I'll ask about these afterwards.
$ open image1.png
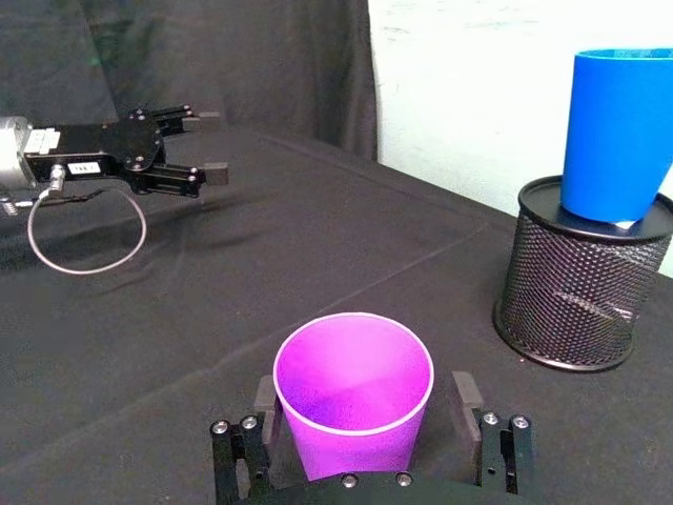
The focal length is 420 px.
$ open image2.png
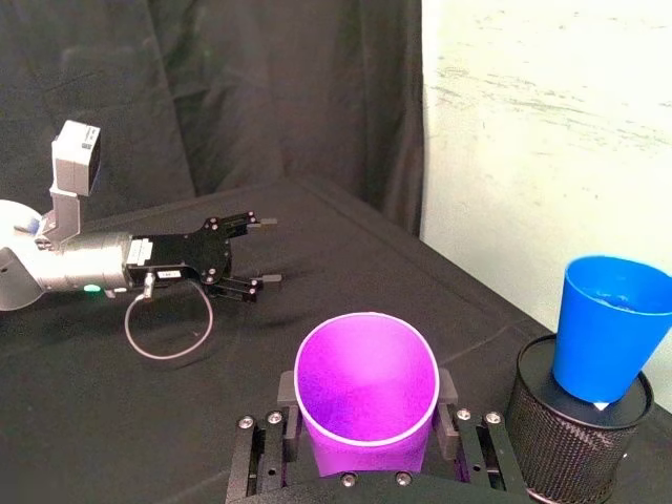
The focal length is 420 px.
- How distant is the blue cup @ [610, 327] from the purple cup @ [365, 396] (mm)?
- The 3D distance between the purple cup @ [365, 396] and the blue cup @ [610, 327] comes to 152 millimeters.
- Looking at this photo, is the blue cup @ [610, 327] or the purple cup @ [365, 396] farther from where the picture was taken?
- When the blue cup @ [610, 327] and the purple cup @ [365, 396] are compared by camera distance, the farther is the blue cup.
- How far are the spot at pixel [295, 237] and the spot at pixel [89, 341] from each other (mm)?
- distance from the spot at pixel [295, 237] to the spot at pixel [89, 341] is roughly 319 millimeters
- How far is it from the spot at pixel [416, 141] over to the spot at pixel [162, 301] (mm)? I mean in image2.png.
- Taking depth into account, the spot at pixel [416, 141] and the spot at pixel [162, 301] are 691 millimeters apart.
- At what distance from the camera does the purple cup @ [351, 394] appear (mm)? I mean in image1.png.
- The purple cup @ [351, 394] sits 215 millimeters from the camera.
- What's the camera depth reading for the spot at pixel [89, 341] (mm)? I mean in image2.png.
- The spot at pixel [89, 341] sits 478 millimeters from the camera.
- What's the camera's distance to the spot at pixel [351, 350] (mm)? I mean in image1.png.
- The range from the camera to the spot at pixel [351, 350] is 203 millimeters.
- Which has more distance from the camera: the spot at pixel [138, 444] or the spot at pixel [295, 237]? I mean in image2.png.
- Between the spot at pixel [295, 237] and the spot at pixel [138, 444], the object deeper in the scene is the spot at pixel [295, 237].
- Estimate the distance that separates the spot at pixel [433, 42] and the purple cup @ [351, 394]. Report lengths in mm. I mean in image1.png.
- The estimated distance from the purple cup @ [351, 394] to the spot at pixel [433, 42] is 758 millimeters.
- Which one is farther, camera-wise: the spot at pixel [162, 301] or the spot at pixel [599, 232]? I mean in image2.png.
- Out of the spot at pixel [162, 301] and the spot at pixel [599, 232], the one further from the camera is the spot at pixel [599, 232].
